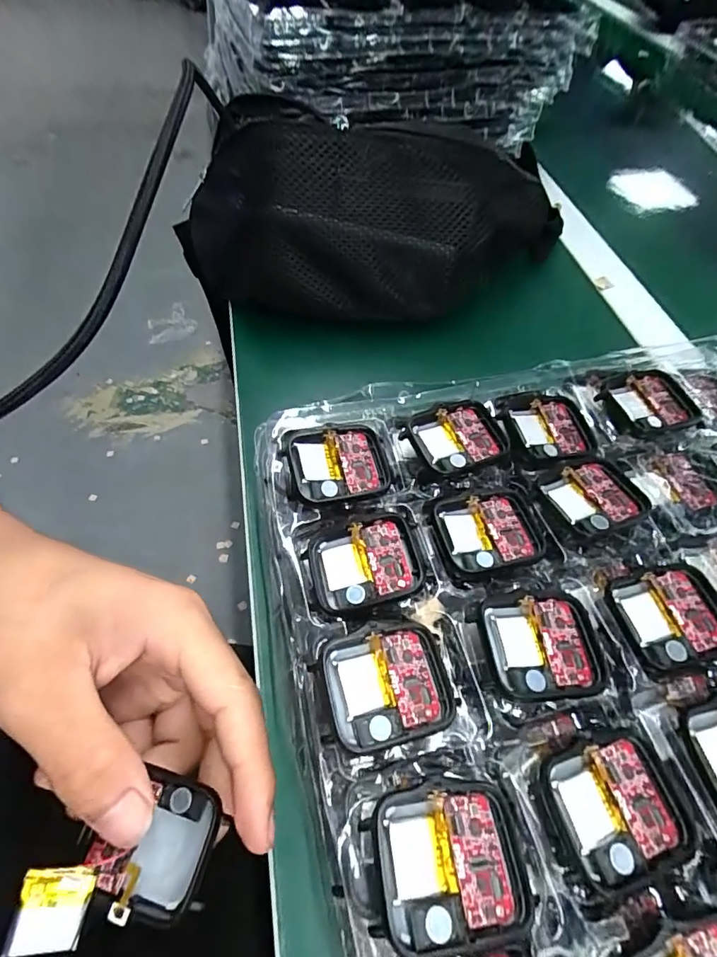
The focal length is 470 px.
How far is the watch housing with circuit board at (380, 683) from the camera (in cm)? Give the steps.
Edge pixels: (329, 703), (445, 674)
Actual size ≈ 4.2 cm
Size in pixels = √((445 − 329)² + (703 − 674)²) = 120 px
Distance = focal length × actual size ÷ size in pixels = 470 × 4.2 ÷ 120 = 16.4 cm
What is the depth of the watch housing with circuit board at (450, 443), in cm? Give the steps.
Edge pixels: (419, 455), (494, 423)
Actual size ≈ 4.0 cm
Size in pixels = √((494 − 419)² + (455 − 423)²) = 82 px
Distance = focal length × actual size ÷ size in pixels = 470 × 4.0 ÷ 82 = 22.9 cm
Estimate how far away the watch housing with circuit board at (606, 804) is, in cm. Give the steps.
Edge pixels: (579, 745), (639, 880)
Actual size ≈ 4.7 cm
Size in pixels = √((639 − 579)² + (880 − 745)²) = 148 px
Distance = focal length × actual size ÷ size in pixels = 470 × 4.7 ÷ 148 = 14.9 cm
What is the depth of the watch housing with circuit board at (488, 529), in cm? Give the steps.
Edge pixels: (443, 548), (539, 527)
Actual size ≈ 4.2 cm
Size in pixels = √((539 − 443)² + (548 − 527)²) = 98 px
Distance = focal length × actual size ÷ size in pixels = 470 × 4.2 ÷ 98 = 20.1 cm
